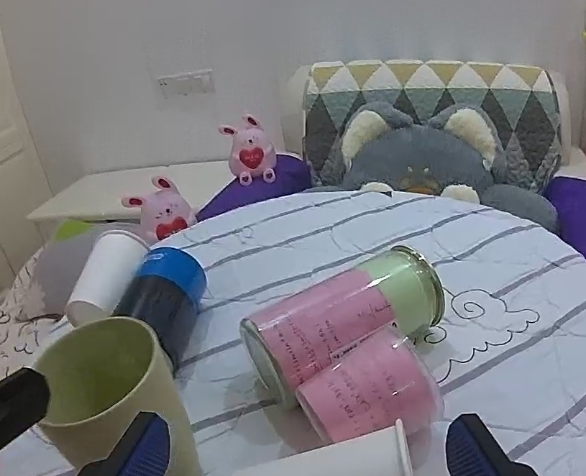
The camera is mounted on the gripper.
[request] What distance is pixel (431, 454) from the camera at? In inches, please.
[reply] 9 inches
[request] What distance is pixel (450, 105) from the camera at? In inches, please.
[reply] 40 inches
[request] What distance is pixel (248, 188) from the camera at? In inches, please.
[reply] 40 inches
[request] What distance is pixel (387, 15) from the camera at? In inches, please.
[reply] 44 inches
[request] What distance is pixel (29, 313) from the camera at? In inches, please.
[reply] 48 inches
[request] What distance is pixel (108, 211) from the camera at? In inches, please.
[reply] 54 inches
